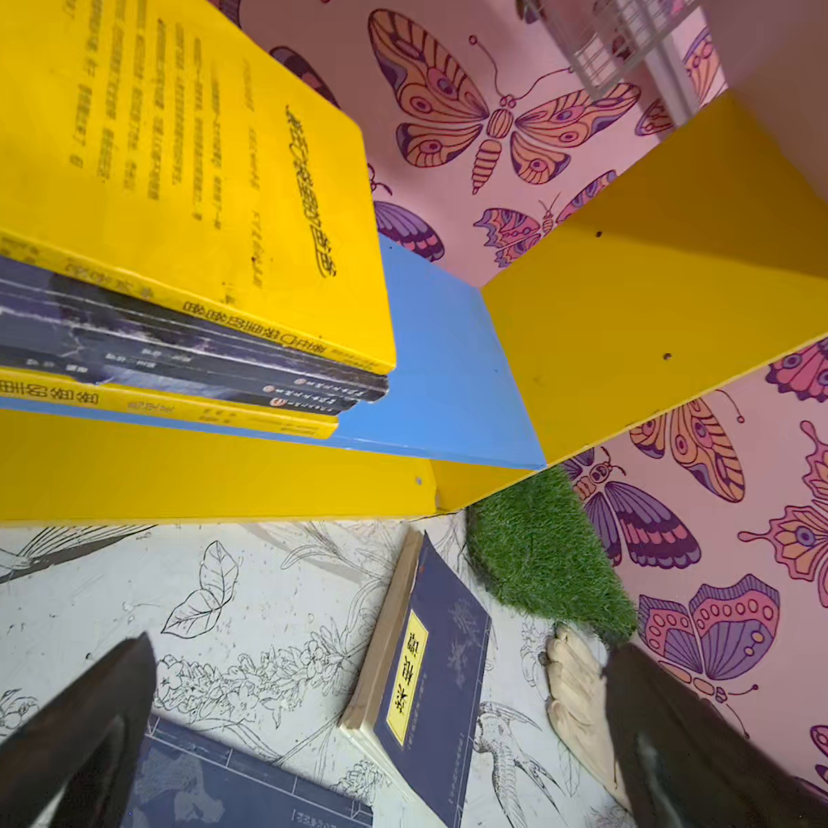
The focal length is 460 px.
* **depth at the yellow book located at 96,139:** 0.138 meters.
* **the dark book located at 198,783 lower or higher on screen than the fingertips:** Lower.
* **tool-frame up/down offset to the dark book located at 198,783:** Down: 0.208 meters.
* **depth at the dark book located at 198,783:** 0.261 meters.
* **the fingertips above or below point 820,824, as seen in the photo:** Above.
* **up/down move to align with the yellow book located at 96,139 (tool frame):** Up: 0.092 meters.
